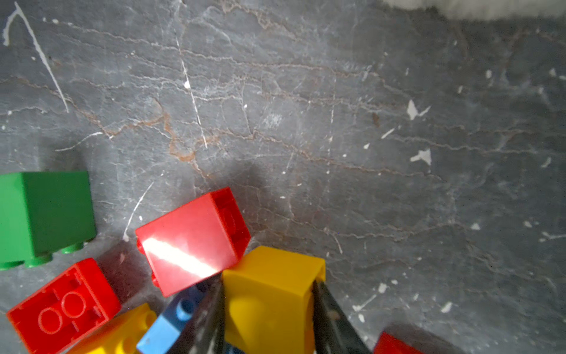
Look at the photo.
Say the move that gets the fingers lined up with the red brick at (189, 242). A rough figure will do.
4 cm left, then 3 cm up
